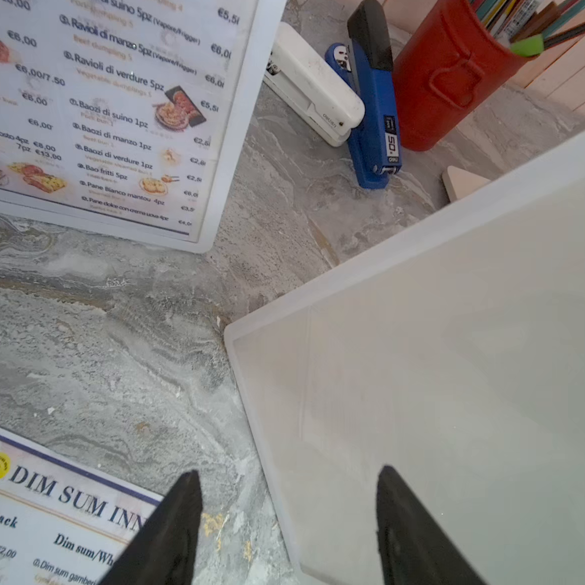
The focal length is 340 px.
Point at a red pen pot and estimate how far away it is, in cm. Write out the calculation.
Location: (451, 66)
Edge pixels: (409, 39), (472, 110)
Span in pixels = sqrt((472 - 409)^2 + (110 - 39)^2) = 95 px
Actual span ≈ 8.2 cm
Depth = focal length * actual span / span in pixels = 340 * 8.2 / 95 = 29.3 cm
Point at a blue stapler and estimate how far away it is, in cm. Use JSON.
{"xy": [361, 59], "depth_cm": 30.5}
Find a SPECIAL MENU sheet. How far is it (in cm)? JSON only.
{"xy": [61, 91], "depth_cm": 15.1}
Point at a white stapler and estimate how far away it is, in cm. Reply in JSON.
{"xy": [301, 78], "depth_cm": 28.7}
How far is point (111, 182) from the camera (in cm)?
19.3
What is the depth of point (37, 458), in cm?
18.8
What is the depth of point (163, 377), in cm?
22.2
